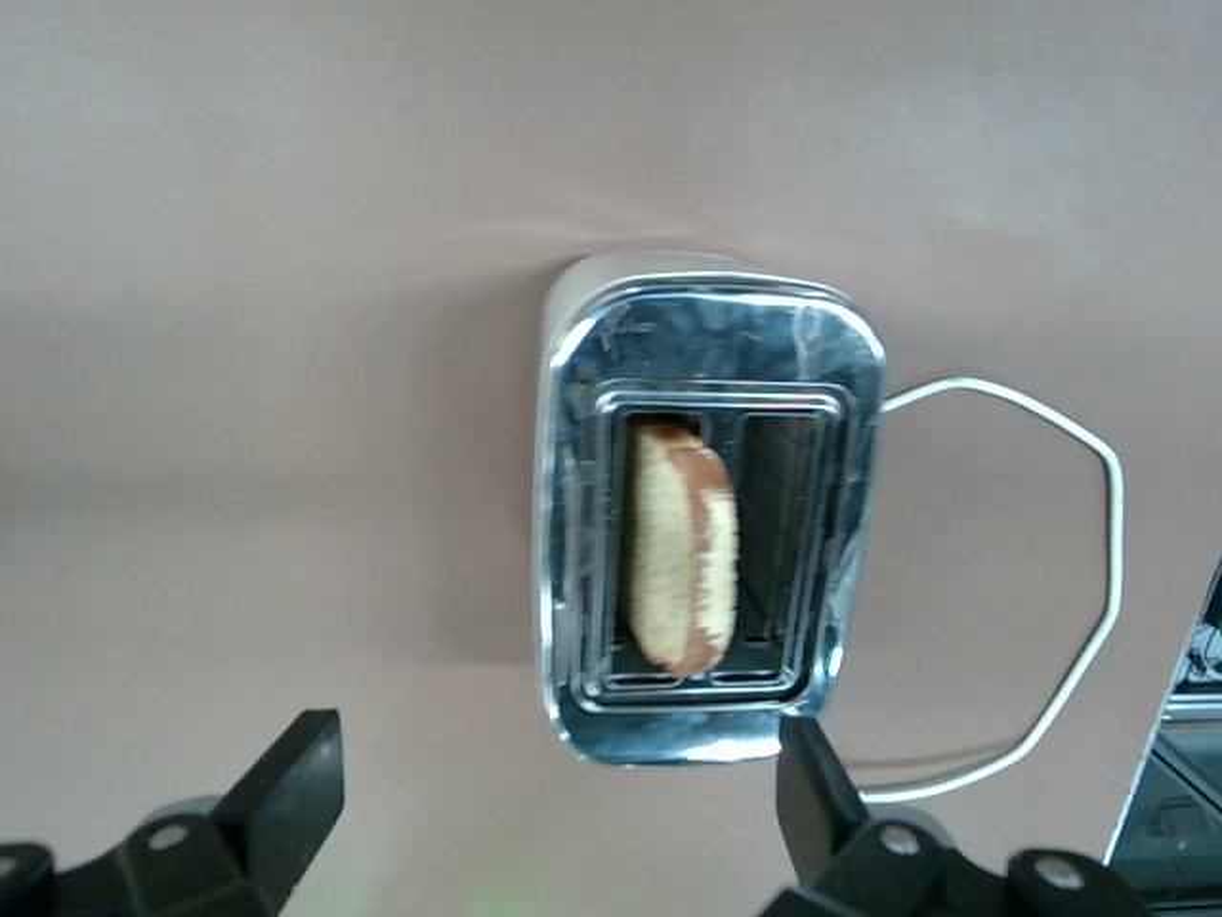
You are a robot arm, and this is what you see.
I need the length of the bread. 11.0 cm
